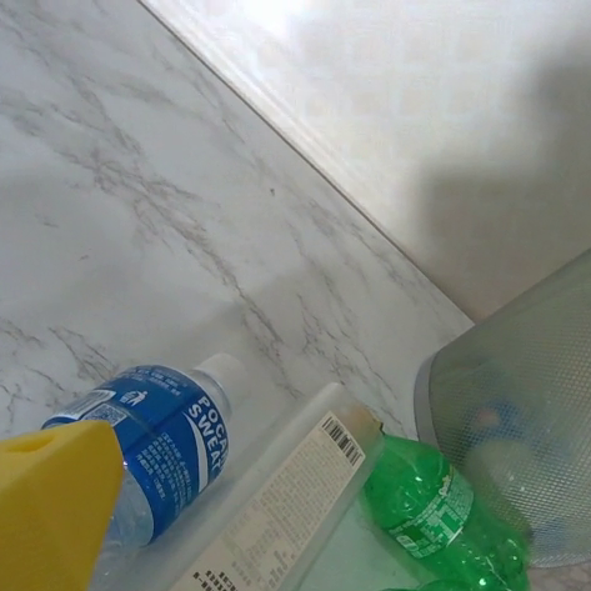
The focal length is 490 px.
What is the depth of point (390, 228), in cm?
56.6
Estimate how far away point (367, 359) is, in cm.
41.7
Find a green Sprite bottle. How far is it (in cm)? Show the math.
Position in the image: (425, 505)
Opposite edges: (415, 557), (475, 497)
Span in pixels = √((475 - 415)² + (557 - 497)²) = 85 px
Physical span ≈ 5.3 cm
Depth = focal length × physical span / span in pixels = 490 × 5.3 / 85 = 30.6 cm
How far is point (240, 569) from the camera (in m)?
0.187
